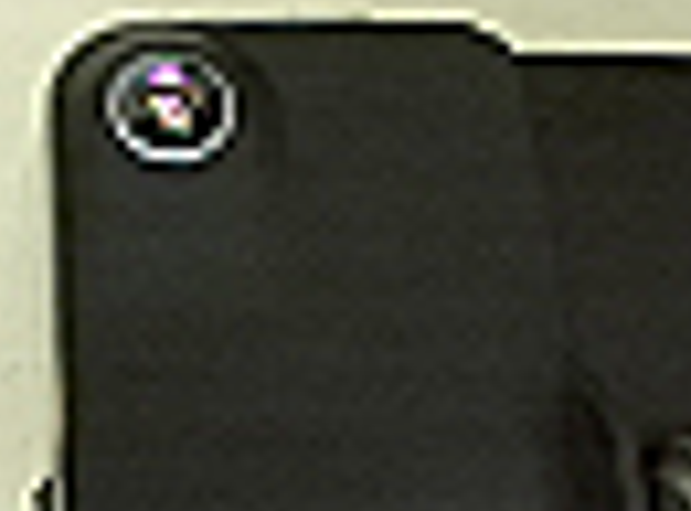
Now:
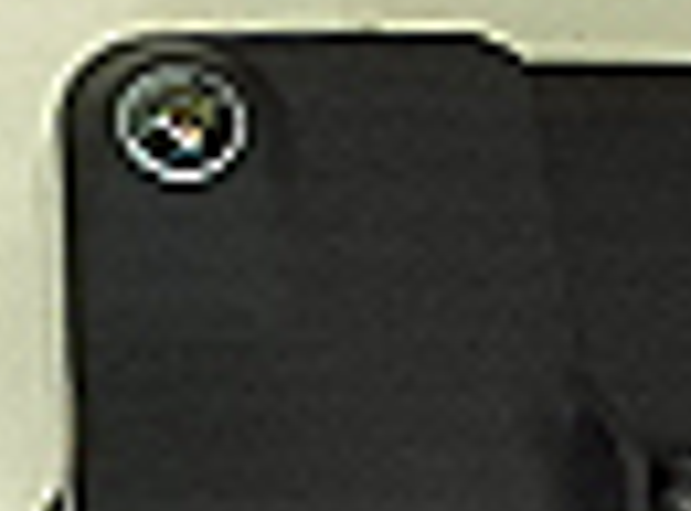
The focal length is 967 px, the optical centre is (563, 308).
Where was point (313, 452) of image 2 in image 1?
[304, 431]
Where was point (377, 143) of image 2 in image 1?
[367, 126]
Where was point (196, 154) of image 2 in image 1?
[185, 137]
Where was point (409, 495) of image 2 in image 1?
[400, 473]
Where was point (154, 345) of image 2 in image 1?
[144, 325]
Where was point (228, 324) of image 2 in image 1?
[218, 304]
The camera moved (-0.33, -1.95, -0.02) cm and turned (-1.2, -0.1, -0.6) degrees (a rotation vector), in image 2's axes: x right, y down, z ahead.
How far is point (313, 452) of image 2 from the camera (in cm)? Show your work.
Same point in image 1: (304, 431)
Lens distortion: small
With the camera's turn undone = (304, 431) rotated by (1.2, 0.1, 0.6) degrees = (305, 408)
Parallax in y = 408 - 452 = -44 px
Pixels from centre = 408 - 308 = 100 px
Depth = (focal length · move down - pixels from centre · move ahead) / parallax = (967 · (-1.95) - 100 · (-0.02)) / (-44) = (-1885.65 - (-2)) / (-44) = -1883.65 / (-44) = 42.8 cm
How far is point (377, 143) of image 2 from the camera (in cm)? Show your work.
Same point in image 1: (367, 126)
Lens distortion: small
With the camera's turn undone = (367, 126) rotated by (1.2, 0.1, 0.6) degrees = (370, 103)
Parallax in y = 103 - 143 = -40 px
Pixels from centre = 103 - 308 = -205 px
Depth = (focal length · move down - pixels from centre · move ahead) / parallax = (967 · (-1.95) - (-205) · (-0.02)) / (-40) = (-1885.65 - 4.1) / (-40) = -1889.75 / (-40) = 47.2 cm
